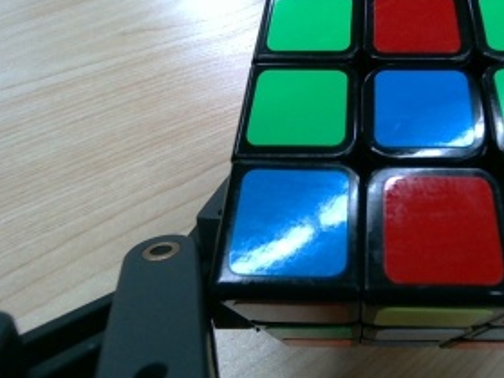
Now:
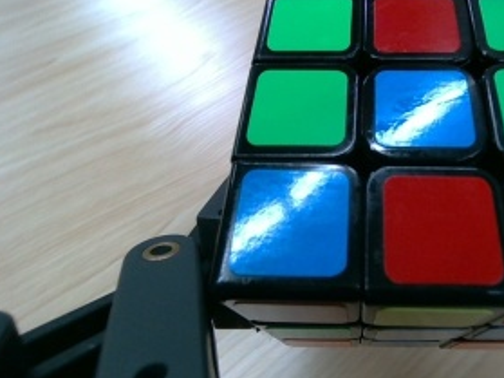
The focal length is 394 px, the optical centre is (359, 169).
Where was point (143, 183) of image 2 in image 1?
[234, 95]
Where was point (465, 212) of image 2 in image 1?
on the gripper
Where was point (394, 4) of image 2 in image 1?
on the gripper
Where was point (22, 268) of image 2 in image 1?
[113, 166]
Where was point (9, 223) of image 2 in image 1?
[98, 121]
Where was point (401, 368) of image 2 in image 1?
out of view
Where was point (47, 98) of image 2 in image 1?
[131, 2]
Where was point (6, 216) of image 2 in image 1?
[94, 113]
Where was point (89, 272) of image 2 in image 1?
[181, 177]
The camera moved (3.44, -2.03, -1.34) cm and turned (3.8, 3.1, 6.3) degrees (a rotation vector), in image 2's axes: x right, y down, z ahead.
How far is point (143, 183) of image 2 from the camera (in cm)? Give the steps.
Same point in image 1: (234, 95)
Lens distortion: small
Without the rotation = (234, 95) rotated by (-3.8, -3.1, -6.3) degrees = (205, 136)
Disparity in x = 205 - 143 = 62 px
Pixels from centre = 205 - 359 = -154 px
Depth = (focal length * move right - pixels from centre * move ahead) / disparity = (394 * 3.44 - (-154) * (-1.34)) / 62 = (1355.36 - 206.36) / 62 = 1149 / 62 = 18.5 cm
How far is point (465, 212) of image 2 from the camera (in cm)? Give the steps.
Same point in image 1: it moves with the camera, so can't triangulate
Depth ≈ 6.4 cm
